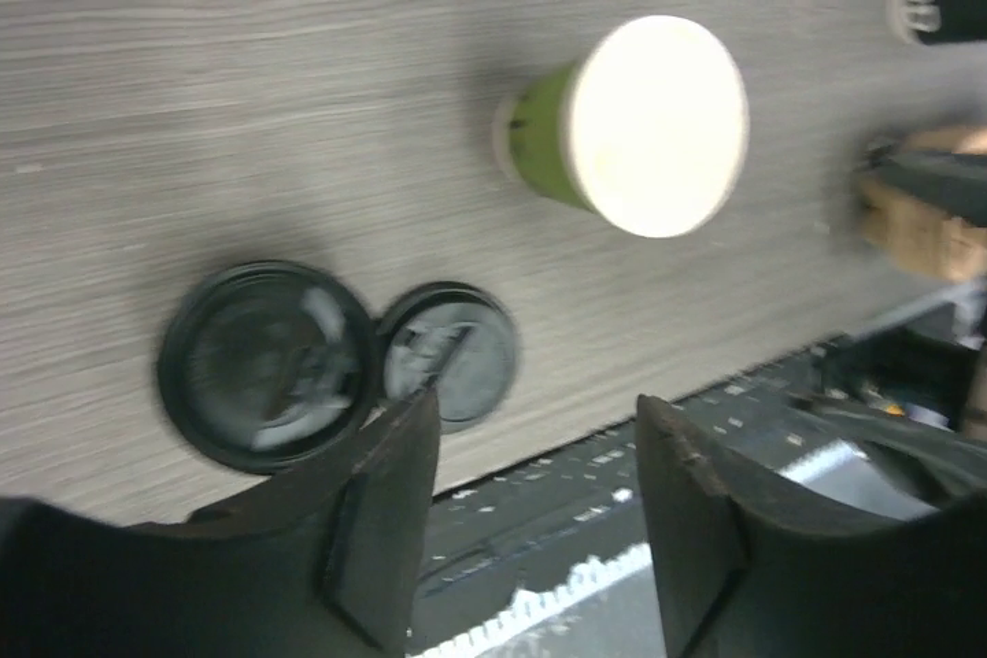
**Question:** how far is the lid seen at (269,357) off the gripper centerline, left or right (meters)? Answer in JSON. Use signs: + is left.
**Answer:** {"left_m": 0.119}

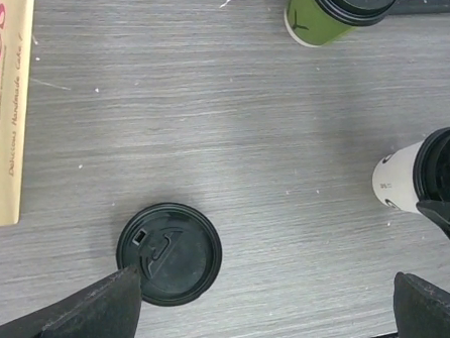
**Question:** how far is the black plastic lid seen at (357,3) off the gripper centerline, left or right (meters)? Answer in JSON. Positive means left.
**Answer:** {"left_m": -0.071}

